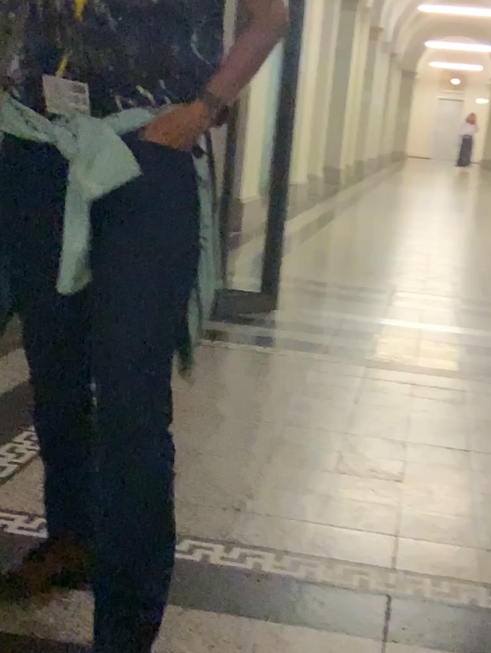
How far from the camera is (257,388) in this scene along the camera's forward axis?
12.2ft

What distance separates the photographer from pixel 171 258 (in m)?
1.71

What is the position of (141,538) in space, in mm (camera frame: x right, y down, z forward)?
(-175, 359, 1728)

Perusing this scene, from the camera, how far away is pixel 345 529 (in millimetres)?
2521

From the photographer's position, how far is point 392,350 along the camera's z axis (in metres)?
4.53

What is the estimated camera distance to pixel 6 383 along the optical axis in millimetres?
3381

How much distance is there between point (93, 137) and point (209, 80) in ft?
0.84

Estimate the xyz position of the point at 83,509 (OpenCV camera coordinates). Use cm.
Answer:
(-33, 37, 207)

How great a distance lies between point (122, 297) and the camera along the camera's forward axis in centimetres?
174

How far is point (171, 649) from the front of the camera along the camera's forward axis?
6.14 ft

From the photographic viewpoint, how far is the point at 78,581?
2.07m

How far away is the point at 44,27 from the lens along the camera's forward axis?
169 cm

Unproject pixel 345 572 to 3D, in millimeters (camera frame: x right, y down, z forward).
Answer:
(222, 551, 2276)
